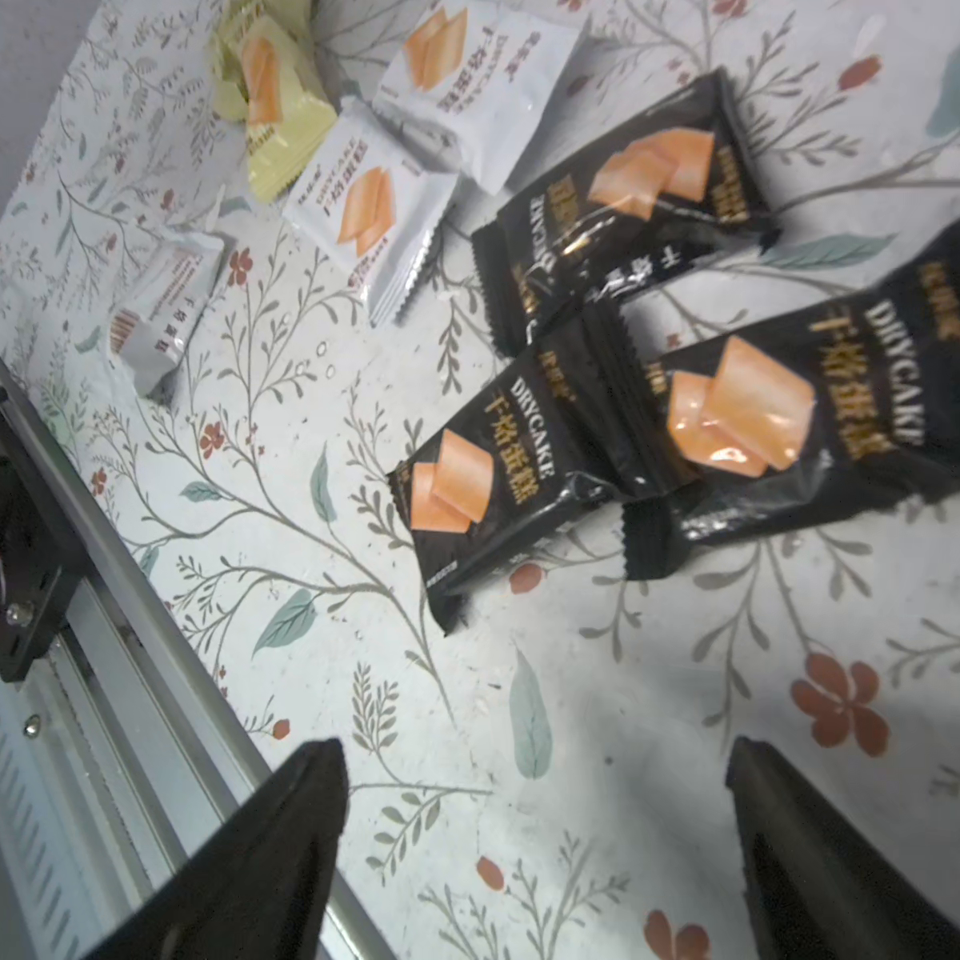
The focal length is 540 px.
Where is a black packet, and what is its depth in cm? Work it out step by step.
Location: (559, 245)
Opposite edges: (477, 271), (749, 155)
Apparent size = sqrt((749 - 477)^2 + (271 - 155)^2) = 296 px
Actual size ≈ 8.1 cm
Distance = focal length * actual size / apparent size = 540 * 8.1 / 296 = 14.8 cm
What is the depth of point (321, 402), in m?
0.209
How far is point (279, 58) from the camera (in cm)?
22.2
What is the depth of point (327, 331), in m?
0.215
